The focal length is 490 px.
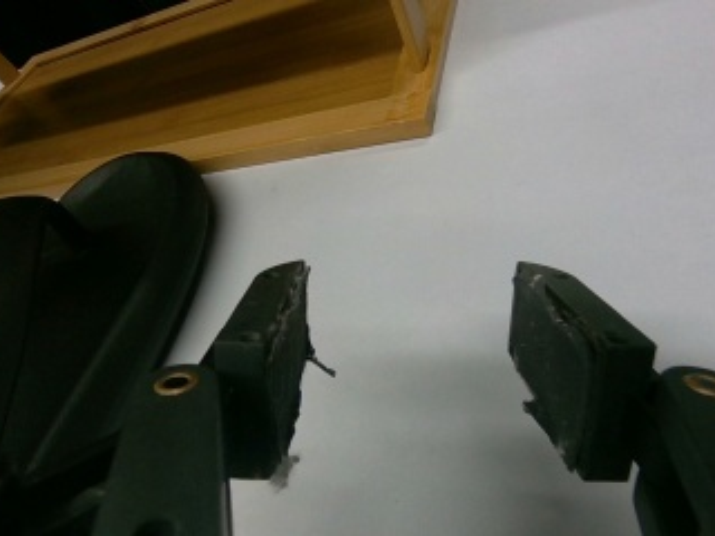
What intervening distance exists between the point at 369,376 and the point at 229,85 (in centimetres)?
22.1

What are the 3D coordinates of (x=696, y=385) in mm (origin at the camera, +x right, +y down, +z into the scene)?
(46, 16, 64)

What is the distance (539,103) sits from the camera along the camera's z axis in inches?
7.46

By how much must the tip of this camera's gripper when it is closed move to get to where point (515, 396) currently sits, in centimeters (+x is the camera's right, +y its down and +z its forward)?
(3.0, 2.7, 1.5)

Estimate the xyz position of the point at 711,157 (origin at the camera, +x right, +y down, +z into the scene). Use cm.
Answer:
(10.9, -3.4, 14.6)

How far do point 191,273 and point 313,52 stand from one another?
0.157m

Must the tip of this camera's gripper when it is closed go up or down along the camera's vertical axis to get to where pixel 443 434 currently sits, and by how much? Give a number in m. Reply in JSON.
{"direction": "down", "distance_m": 0.038}

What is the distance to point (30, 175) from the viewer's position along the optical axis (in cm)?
31.9

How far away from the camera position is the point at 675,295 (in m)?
0.126

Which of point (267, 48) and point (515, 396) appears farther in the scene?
point (267, 48)

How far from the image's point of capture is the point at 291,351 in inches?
3.34

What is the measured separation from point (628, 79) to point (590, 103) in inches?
0.69

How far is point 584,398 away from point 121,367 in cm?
14.6

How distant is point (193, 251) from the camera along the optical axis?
0.196 metres

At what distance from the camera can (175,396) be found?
0.065 meters

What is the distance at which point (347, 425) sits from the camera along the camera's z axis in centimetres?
14.0

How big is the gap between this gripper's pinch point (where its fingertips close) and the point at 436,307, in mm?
43

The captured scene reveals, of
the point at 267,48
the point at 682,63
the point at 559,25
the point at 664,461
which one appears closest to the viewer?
the point at 664,461

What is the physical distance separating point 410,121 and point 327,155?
0.140 ft

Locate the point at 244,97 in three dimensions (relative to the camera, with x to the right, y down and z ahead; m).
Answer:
(-0.064, -0.098, 0.278)

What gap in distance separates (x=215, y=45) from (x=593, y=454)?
35.6cm

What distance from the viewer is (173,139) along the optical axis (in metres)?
0.281

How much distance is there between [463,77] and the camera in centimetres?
21.9

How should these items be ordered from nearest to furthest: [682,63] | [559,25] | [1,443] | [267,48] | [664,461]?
1. [664,461]
2. [1,443]
3. [682,63]
4. [559,25]
5. [267,48]

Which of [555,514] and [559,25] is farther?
[559,25]

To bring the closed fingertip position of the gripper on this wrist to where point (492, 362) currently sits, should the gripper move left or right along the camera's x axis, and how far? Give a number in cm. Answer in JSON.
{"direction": "right", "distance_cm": 2.6}

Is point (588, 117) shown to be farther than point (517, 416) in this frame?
Yes
